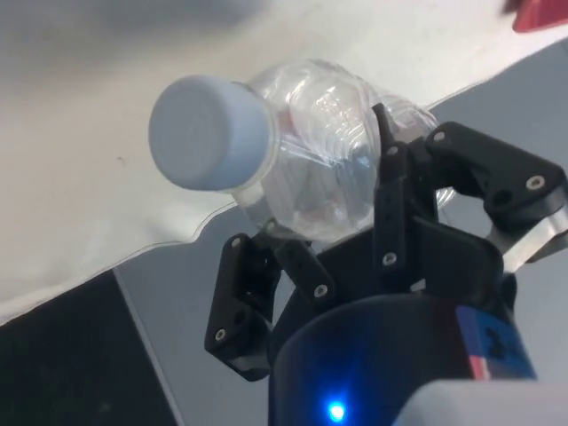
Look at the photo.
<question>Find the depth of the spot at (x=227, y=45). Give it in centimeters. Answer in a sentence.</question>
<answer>The camera is 26.8 cm from the spot at (x=227, y=45).</answer>
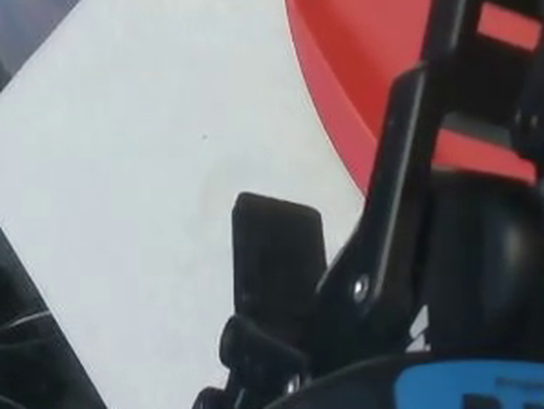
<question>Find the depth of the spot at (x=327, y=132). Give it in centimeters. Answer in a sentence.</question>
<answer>The camera is 56.5 cm from the spot at (x=327, y=132).</answer>
